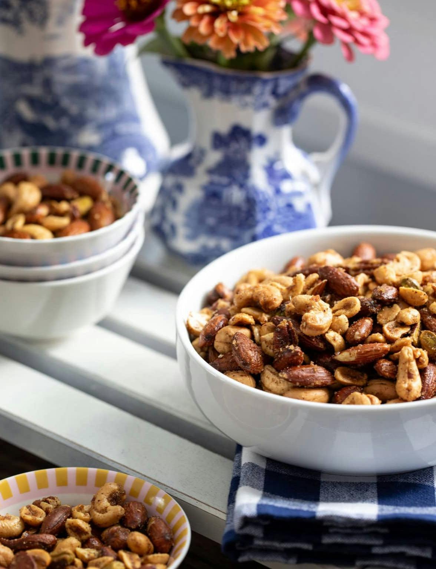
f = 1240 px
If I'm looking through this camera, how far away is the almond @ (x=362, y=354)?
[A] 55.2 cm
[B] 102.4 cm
A
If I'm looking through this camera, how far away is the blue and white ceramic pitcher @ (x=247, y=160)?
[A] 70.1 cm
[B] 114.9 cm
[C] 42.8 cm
A
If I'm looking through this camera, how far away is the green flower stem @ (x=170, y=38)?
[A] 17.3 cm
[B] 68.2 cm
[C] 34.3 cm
B
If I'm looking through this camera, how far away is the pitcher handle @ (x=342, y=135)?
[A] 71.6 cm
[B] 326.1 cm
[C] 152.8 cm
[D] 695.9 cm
A
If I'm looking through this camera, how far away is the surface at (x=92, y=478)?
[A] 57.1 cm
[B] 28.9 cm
A
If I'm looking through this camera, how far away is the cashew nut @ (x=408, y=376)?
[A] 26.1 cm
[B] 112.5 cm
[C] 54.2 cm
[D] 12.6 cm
C
